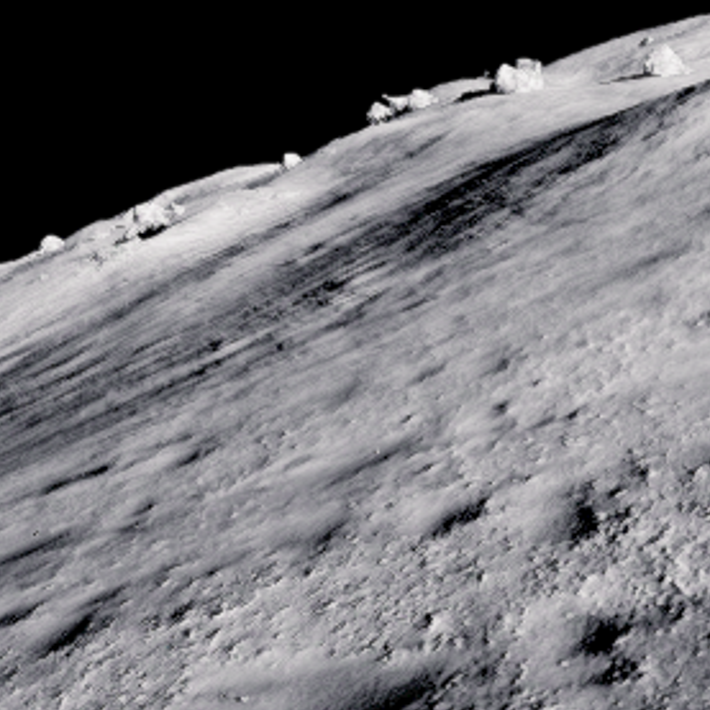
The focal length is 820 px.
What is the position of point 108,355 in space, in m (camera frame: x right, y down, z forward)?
(-7.35, -0.03, 23.91)

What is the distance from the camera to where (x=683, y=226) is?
44.2ft

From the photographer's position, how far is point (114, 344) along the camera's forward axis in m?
25.7

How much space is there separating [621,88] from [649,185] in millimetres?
42416

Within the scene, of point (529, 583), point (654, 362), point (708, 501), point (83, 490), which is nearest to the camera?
point (529, 583)

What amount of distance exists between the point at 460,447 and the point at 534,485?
4.47ft

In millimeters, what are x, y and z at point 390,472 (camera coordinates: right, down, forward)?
(326, 1140, 8131)

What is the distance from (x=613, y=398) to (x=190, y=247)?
120ft

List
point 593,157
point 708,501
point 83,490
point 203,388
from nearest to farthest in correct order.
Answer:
point 708,501
point 83,490
point 203,388
point 593,157

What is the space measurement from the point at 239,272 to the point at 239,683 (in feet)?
82.4

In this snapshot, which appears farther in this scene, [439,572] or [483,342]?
[483,342]

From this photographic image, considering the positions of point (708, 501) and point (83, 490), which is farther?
point (83, 490)

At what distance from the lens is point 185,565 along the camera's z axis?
24.1 ft

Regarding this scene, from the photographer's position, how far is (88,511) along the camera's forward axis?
983cm

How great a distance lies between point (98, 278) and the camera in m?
41.0

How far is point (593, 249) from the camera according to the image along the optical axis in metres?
14.1

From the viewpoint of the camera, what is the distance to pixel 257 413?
454 inches

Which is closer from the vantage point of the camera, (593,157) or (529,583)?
(529,583)

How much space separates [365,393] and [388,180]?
32.7 metres

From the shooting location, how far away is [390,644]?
5383 mm

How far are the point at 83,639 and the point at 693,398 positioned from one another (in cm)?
579

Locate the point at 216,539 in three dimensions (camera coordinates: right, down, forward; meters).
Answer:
(-1.33, 1.73, 7.76)

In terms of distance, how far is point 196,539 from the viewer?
7921 mm
